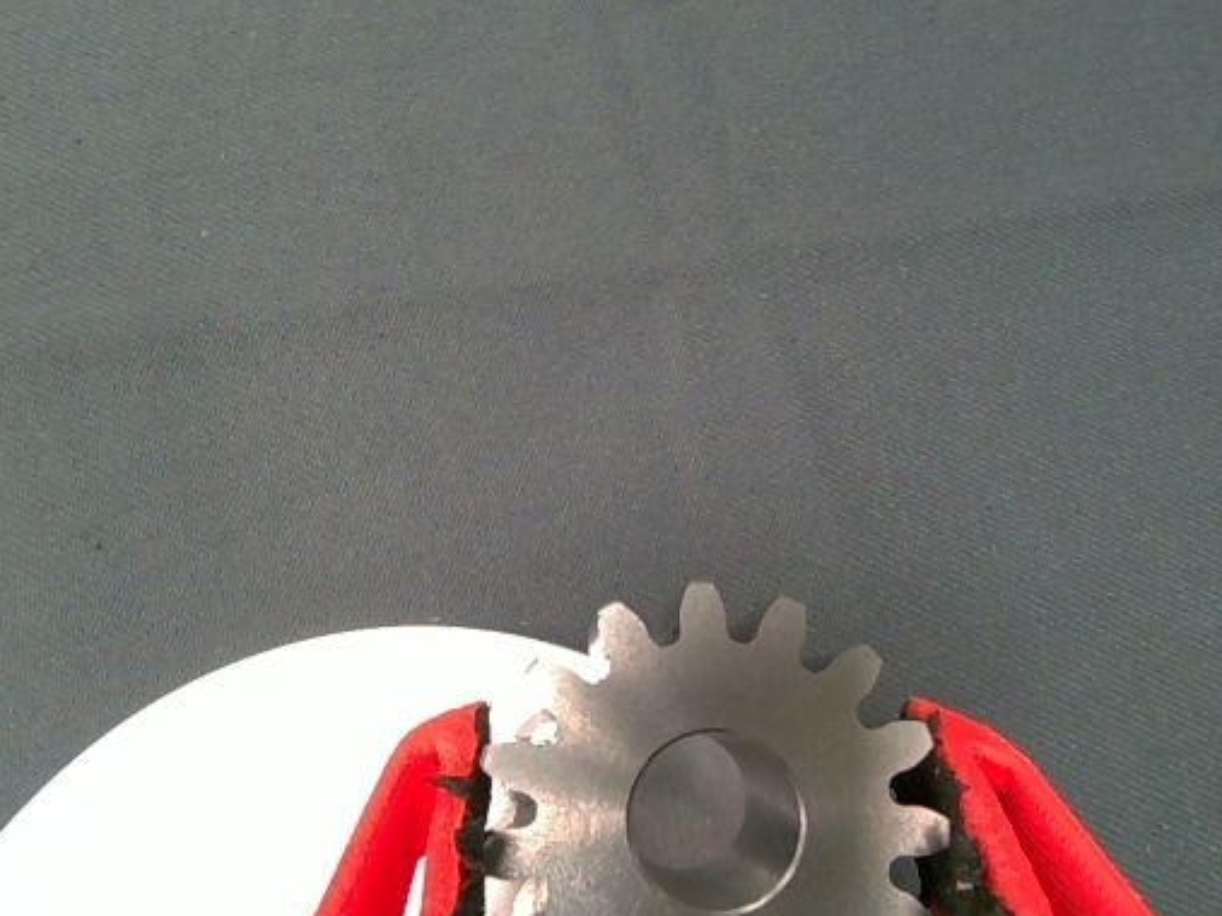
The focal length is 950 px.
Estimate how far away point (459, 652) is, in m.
0.134
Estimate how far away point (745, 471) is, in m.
0.153
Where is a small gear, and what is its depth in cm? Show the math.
Position in the image: (700, 828)
Edges: (492, 829), (946, 829)
Size in pixels = 946 - 492 = 454 px
Real size ~ 3.9 cm
Depth = focal length * real size / size in pixels = 950 * 3.9 / 454 = 8.2 cm
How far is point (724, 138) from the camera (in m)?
0.166
